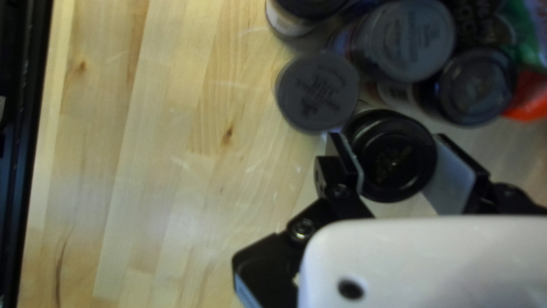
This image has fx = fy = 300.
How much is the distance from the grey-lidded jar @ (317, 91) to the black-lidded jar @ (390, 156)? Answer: Approximately 0.050 meters
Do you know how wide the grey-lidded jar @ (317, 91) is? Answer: Approximately 0.043 meters
